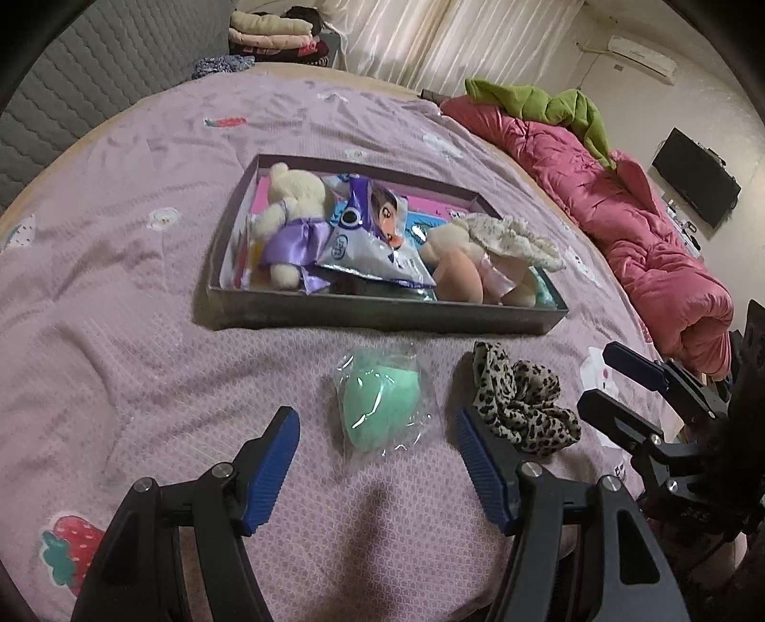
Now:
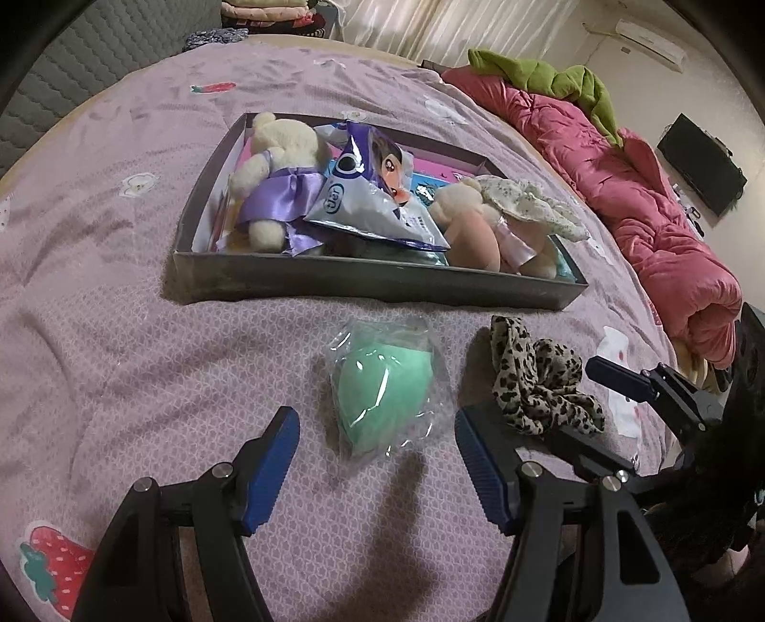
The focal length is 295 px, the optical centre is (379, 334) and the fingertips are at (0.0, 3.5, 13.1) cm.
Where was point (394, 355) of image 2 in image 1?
[388, 374]
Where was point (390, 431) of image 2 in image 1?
[385, 436]
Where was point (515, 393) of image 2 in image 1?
[492, 406]
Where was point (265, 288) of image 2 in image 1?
[283, 319]
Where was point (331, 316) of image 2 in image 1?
[337, 342]
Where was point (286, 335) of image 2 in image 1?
[300, 358]
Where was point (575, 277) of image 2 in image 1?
[556, 304]
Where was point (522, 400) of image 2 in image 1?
[499, 412]
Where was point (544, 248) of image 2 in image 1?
[524, 279]
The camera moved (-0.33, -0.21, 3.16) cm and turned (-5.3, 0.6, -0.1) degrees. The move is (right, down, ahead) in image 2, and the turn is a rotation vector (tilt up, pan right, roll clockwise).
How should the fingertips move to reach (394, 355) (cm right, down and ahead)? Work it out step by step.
Same point in image 1: (388, 374)
Lens distortion: small
With the camera's turn undone = (388, 374) rotated by (5.3, -0.6, 0.1) degrees = (385, 346)
Shift in x = 385 − 394 = -9 px, too small to triangulate
Estimated depth ≈ 11.9 cm
Right of the camera = (x − centre x) × depth / focal length = (394 − 379) × 11.9 / 295 = 0.6 cm
Down from the camera = (y − centre y) × depth / focal length = (355 − 334) × 11.9 / 295 = 0.8 cm
Offset = (right, down, depth) − fingertips = (0.6, 0.8, 11.9) − (0.0, 3.5, 13.1) = (0.6, -2.7, -1.2) cm
Between the fingers? no
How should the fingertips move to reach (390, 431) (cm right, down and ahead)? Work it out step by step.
Same point in image 1: (385, 436)
Lens distortion: too large to triangulate
Estimated depth ≈ 12.1 cm
Right of the camera = (x − centre x) × depth / focal length = (390 − 379) × 12.1 / 295 = 0.5 cm
Down from the camera = (y − centre y) × depth / focal length = (431 − 334) × 12.1 / 295 = 4.0 cm
Offset = (right, down, depth) − fingertips = (0.5, 4.0, 12.1) − (0.0, 3.5, 13.1) = (0.5, 0.5, -1.0) cm
Between the fingers? yes
